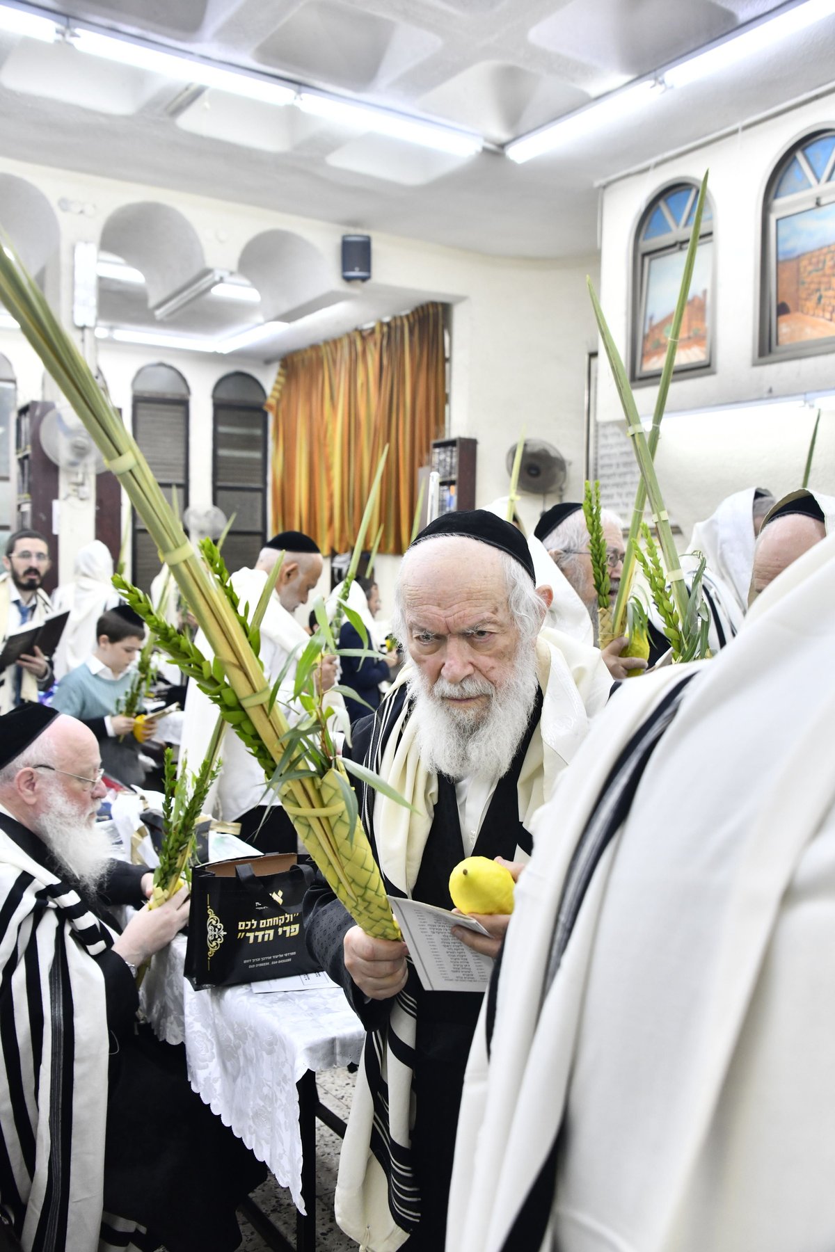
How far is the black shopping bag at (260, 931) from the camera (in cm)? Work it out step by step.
Edge pixels: (249, 856), (249, 983)
Real size ≈ 27.5 cm
Size in the image = 983 - 856 = 127 px
Focal length ≈ 980 px
Depth = focal length * real size / size in the image = 980 * 27.5 / 127 = 212.2 cm
